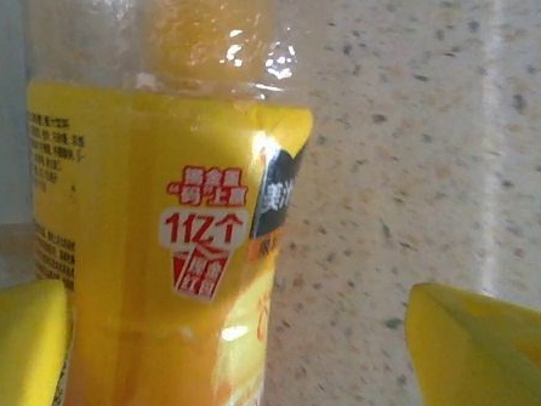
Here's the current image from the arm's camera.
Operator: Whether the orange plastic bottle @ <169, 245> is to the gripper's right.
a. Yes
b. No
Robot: b
